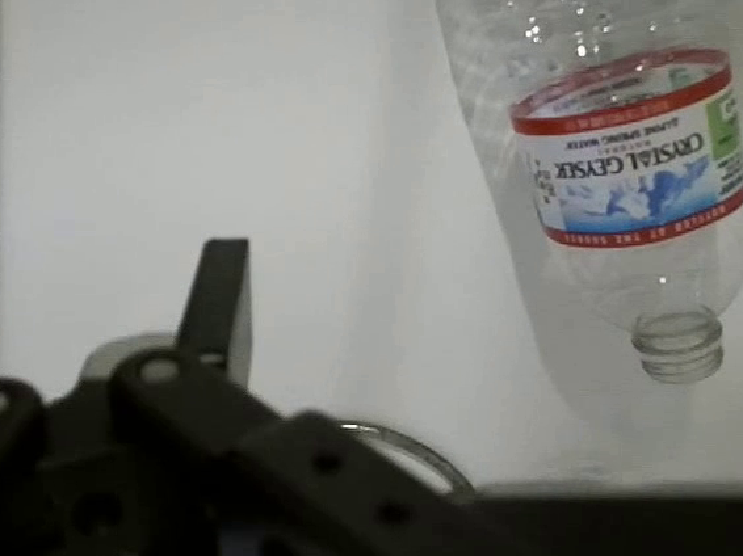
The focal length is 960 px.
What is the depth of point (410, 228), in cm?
34.6
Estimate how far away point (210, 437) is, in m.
0.10
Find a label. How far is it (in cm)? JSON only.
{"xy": [626, 133], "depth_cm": 26.3}
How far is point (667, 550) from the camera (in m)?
0.09
